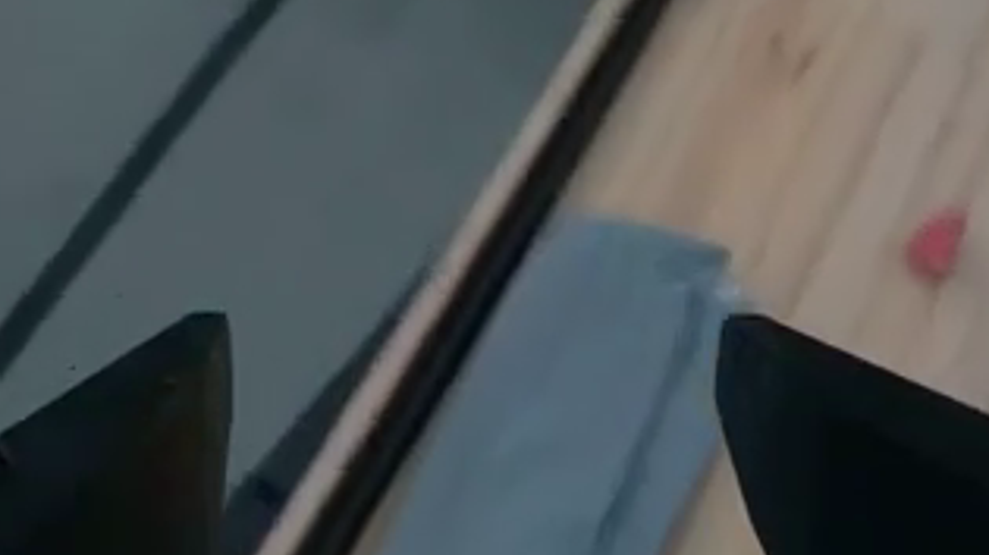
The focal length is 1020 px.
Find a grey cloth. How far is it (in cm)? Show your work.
Location: (576, 434)
Opposite edges: (432, 434), (666, 535)
Apparent size = √((666 − 432)² + (535 − 434)²) = 255 px
Actual size ≈ 11.6 cm
Depth = focal length × actual size / apparent size = 1020 × 11.6 / 255 = 46.4 cm
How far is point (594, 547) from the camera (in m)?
0.438
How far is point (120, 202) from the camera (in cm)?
179.6
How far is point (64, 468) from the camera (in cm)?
7.0
